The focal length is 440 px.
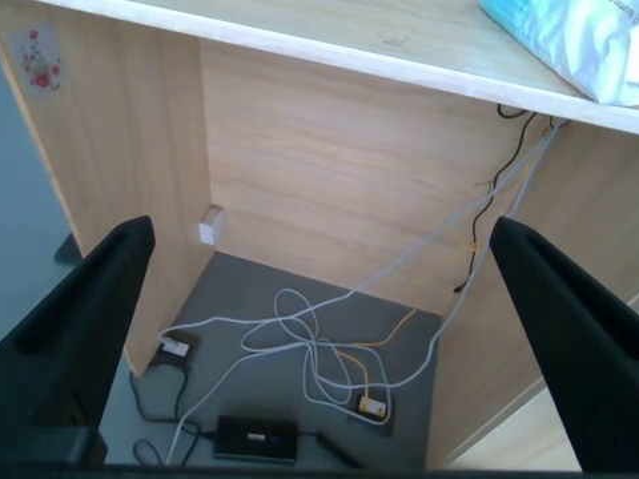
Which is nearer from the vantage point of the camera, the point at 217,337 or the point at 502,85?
the point at 502,85

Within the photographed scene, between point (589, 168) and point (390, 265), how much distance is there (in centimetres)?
56.6

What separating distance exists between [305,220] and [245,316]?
315mm

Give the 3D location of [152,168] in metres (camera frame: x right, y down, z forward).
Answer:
(-0.335, -0.141, 0.850)

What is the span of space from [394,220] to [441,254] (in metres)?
0.151

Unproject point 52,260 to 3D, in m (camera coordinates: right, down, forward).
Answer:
(-0.786, 0.062, 1.224)

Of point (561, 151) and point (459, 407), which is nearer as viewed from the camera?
point (561, 151)

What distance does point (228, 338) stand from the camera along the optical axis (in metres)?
1.140

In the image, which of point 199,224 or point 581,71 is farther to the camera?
point 199,224

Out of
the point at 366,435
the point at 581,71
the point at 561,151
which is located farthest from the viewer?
the point at 366,435

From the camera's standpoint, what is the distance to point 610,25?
34.0cm

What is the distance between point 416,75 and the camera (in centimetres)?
37.9

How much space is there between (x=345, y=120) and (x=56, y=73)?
53.3 cm

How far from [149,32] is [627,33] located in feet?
2.173

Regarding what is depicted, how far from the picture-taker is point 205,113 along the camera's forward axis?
3.163ft

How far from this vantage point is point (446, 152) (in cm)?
90.8

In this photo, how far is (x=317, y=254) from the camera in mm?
1201

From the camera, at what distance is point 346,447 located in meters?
1.021

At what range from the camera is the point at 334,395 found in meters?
1.084

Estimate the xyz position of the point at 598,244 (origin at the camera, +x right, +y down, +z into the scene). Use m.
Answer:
(0.370, 0.007, 0.600)

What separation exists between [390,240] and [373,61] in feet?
2.476

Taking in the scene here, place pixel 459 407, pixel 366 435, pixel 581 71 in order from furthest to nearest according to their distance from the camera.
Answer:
pixel 366 435 > pixel 459 407 > pixel 581 71

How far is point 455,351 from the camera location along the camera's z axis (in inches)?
40.61
